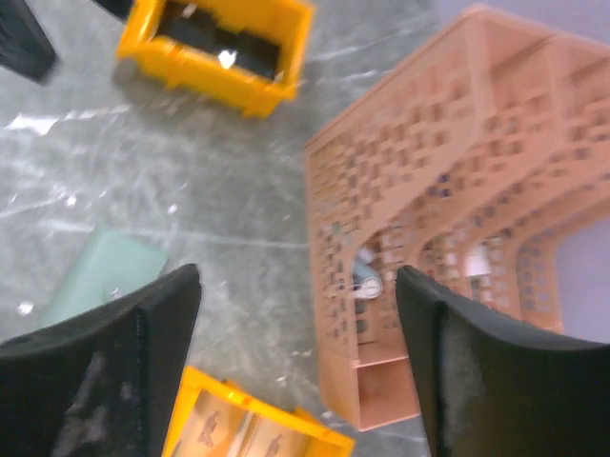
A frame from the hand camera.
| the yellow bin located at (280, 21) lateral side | left |
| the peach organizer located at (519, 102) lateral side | right |
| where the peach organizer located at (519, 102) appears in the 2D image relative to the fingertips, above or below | above |
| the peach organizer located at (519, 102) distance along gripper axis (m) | 0.177 |
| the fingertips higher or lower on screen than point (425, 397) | higher |
